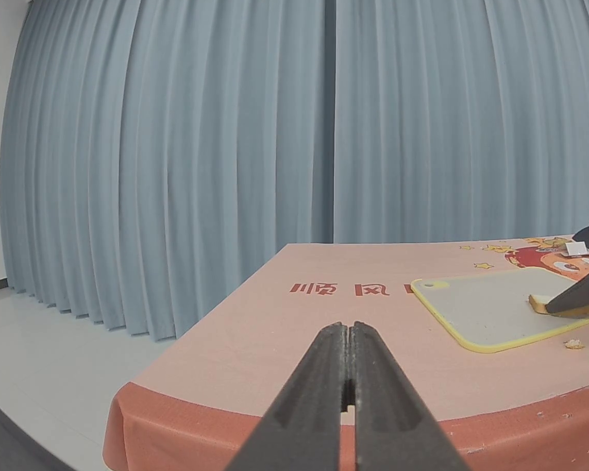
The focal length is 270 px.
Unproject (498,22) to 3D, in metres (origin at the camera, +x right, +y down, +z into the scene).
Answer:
(0.997, -1.046, 0.819)

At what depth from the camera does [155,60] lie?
126.8 centimetres

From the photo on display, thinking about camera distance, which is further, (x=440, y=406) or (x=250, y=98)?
(x=250, y=98)

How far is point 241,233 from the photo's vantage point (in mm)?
1315

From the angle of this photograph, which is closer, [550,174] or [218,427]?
[218,427]

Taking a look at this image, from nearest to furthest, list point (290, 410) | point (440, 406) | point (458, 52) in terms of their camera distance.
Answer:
point (290, 410) < point (440, 406) < point (458, 52)

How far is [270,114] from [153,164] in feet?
2.347

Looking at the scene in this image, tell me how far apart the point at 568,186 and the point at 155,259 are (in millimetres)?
2246

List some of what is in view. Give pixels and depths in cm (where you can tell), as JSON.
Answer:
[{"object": "light grey floor", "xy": [0, 353]}, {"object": "table", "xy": [257, 333], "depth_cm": 28.4}]

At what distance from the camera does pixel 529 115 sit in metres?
0.886

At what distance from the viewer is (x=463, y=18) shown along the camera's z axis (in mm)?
865

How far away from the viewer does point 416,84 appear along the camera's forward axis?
3.284 ft

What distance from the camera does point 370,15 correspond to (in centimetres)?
98.0

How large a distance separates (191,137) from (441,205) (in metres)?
1.281

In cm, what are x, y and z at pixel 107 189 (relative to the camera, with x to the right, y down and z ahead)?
(-113.3, -23.4, 145.5)

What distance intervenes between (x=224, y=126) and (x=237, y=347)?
1.224m

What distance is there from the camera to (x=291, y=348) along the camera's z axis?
0.831 ft

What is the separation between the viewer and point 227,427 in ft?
0.527
